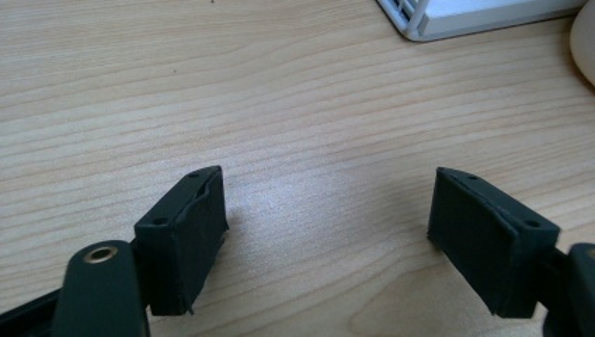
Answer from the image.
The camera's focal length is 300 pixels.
Using depth, how far is the spot at pixel (x=251, y=194) from the spot at pixel (x=192, y=174)? Tell me briefly.
Answer: About 3.2 cm, straight-line.
Checking: how far is the spot at pixel (x=174, y=287) from the spot at pixel (x=39, y=222)? Tell me briefly.
Answer: Around 7.7 cm, point to point.
How far is the spot at pixel (x=251, y=194) from where the picture was taken? Tell me briefly.
Answer: Its depth is about 11.2 cm.
Which sits further from the lens, the spot at pixel (x=153, y=215) or the spot at pixel (x=105, y=100)? Tell me briefly.
Answer: The spot at pixel (x=105, y=100) is more distant.
